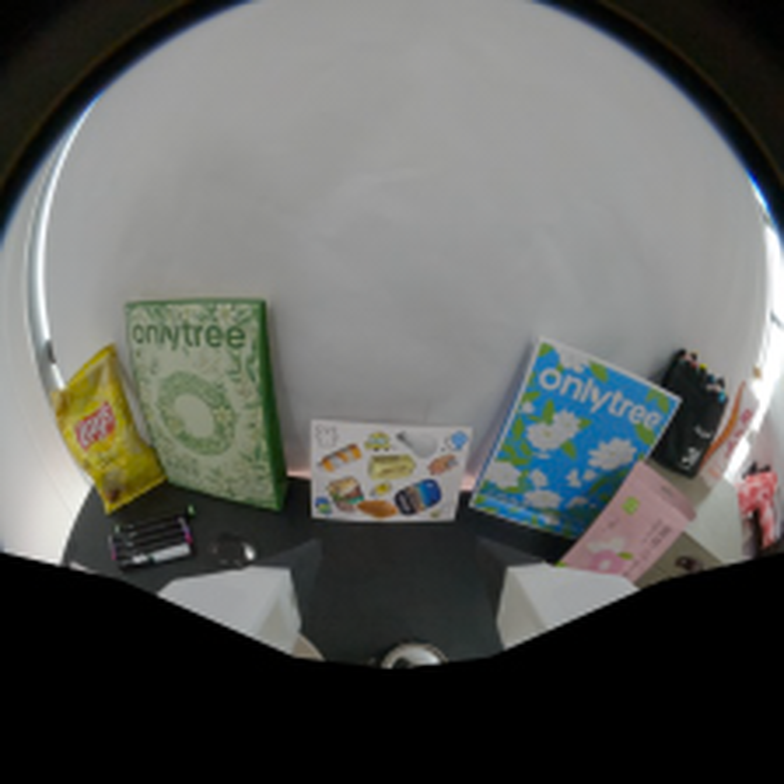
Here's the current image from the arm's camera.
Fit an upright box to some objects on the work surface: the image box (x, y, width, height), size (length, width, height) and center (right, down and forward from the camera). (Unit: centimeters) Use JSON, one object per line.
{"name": "white sticker sheet", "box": [312, 420, 160, 105], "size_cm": [20.5, 5.7, 13.4], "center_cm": [-0.2, 11.6, 39.9]}

